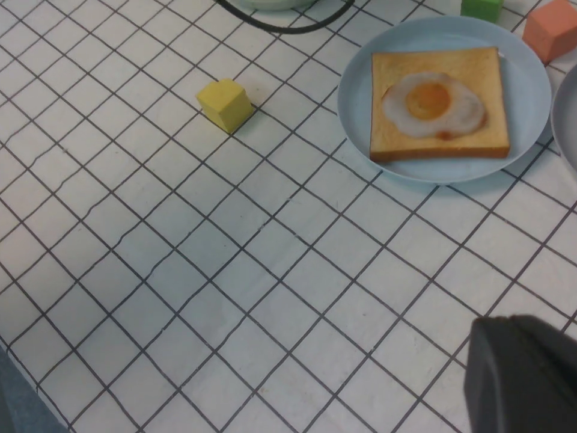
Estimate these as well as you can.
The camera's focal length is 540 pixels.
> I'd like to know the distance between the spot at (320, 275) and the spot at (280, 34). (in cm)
29.7 cm
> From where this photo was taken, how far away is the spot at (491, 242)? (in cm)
45.3 cm
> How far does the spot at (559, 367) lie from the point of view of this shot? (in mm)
90 mm
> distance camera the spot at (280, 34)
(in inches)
24.2 in
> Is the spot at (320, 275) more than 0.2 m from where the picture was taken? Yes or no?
yes
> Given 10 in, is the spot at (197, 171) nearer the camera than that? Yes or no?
no
